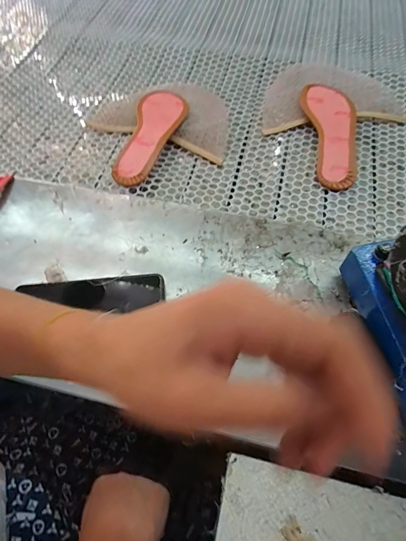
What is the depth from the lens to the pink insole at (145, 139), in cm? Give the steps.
Edges: (173, 93), (115, 181)
Physical size across the line of sight ≈ 16.4 cm
Size in pixels = sqrt((173 - 115)^2 + (181 - 93)^2) = 105 px
Focal length ≈ 350 px
Distance from the camera = focal length * physical size / size in pixels = 350 * 16.4 / 105 = 54.7 cm
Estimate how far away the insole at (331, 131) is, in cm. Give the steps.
Edges: (322, 84), (346, 189)
Physical size across the line of sight ≈ 16.7 cm
Size in pixels = sqrt((346 - 322)^2 + (189 - 84)^2) = 108 px
Distance from the camera = focal length * physical size / size in pixels = 350 * 16.7 / 108 = 54.1 cm
